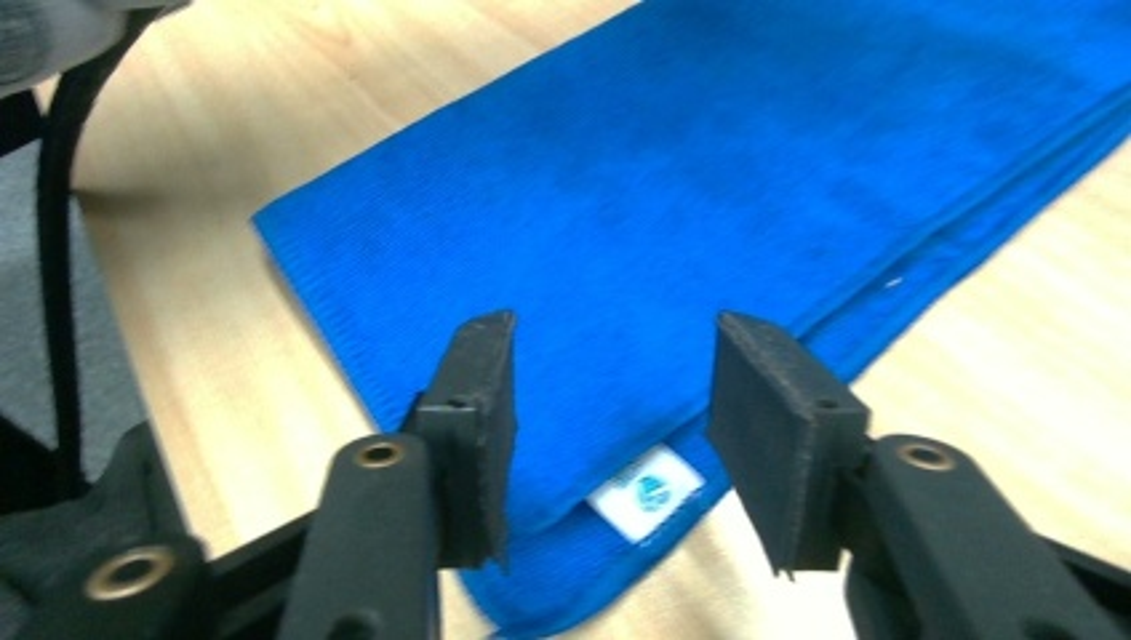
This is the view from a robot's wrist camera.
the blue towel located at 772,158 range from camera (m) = 0.185
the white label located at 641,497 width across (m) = 0.014
